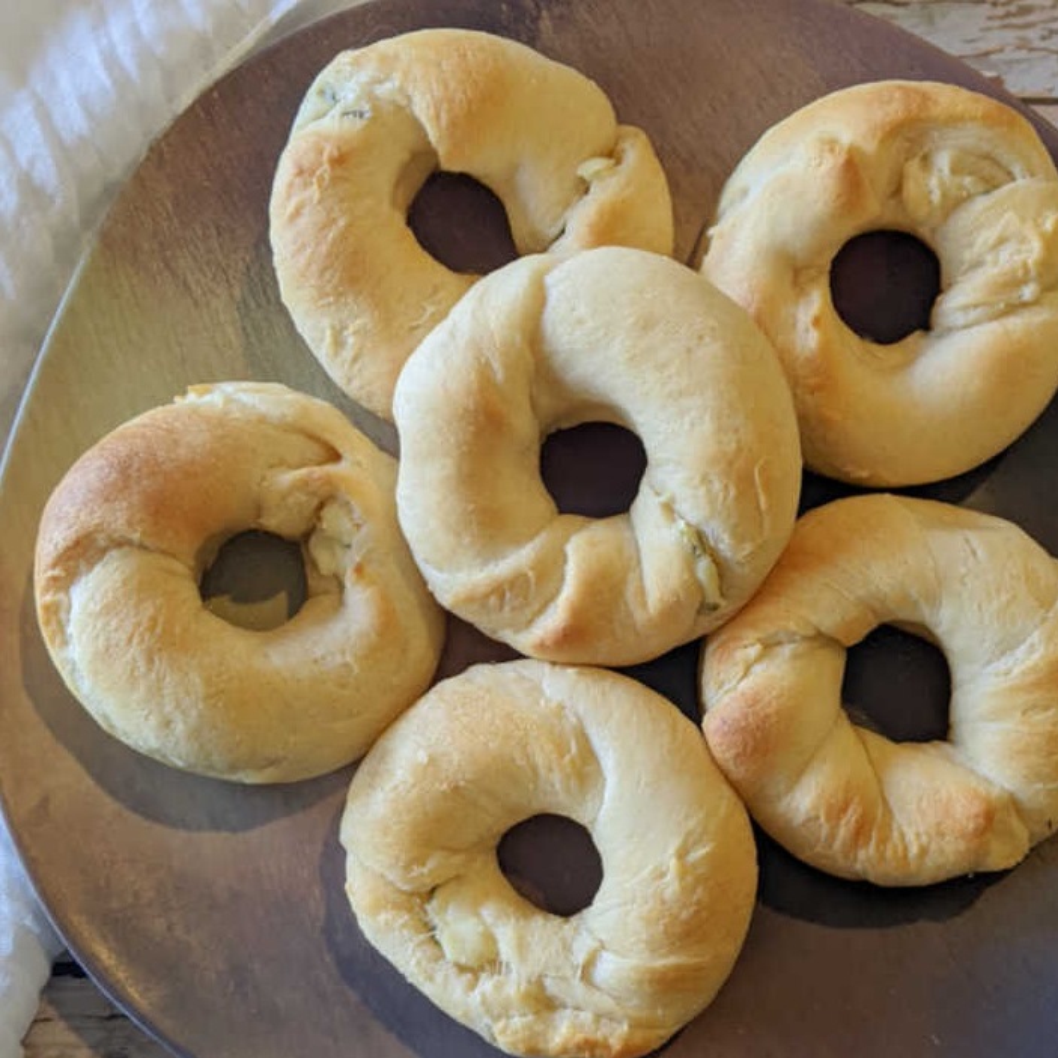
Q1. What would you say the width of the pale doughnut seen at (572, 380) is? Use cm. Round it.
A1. 10 cm

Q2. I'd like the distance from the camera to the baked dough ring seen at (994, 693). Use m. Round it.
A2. 0.50 m

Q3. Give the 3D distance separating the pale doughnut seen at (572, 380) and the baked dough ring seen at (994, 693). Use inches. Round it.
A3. 5 in

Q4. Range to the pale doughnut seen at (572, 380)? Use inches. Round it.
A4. 19 in

